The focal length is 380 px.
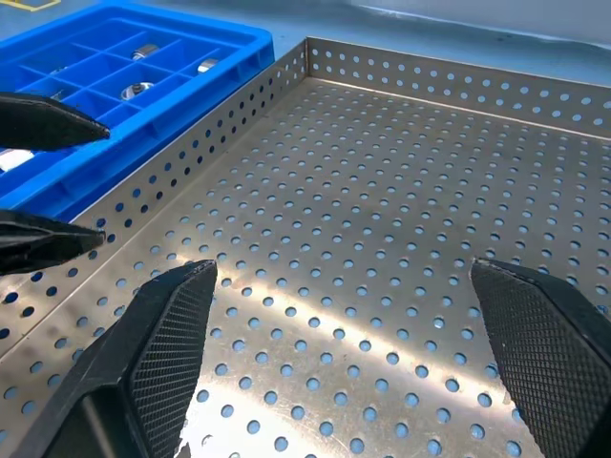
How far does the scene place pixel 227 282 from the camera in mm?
250

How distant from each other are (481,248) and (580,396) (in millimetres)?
216

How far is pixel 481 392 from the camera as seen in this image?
0.197m

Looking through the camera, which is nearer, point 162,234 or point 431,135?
point 162,234

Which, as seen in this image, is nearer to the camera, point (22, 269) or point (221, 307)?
point (22, 269)

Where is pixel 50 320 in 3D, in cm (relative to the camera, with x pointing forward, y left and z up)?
(23.4, 15.5, -5.7)

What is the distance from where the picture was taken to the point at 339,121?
0.376m

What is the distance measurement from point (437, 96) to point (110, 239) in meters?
0.327

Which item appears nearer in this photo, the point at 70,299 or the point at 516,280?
the point at 516,280

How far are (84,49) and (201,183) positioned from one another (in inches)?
10.99

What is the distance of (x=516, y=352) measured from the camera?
81 millimetres

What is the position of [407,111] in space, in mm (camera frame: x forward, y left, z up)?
(377, -109, 118)

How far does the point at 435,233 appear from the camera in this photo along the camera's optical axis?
27.4 centimetres

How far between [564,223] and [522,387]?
0.250 metres

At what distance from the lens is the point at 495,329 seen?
9.0 centimetres

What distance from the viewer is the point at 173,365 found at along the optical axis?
71 mm

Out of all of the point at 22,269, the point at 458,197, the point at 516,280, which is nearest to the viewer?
the point at 516,280

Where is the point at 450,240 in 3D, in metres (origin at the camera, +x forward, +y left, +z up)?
(0.268, -0.108, -0.009)

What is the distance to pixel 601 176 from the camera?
1.000ft

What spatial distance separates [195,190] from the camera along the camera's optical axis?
31.4 cm

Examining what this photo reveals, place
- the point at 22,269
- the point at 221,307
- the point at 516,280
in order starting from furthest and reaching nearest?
the point at 221,307 → the point at 22,269 → the point at 516,280

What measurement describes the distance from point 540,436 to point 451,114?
0.351 m

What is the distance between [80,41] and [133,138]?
28.2 centimetres
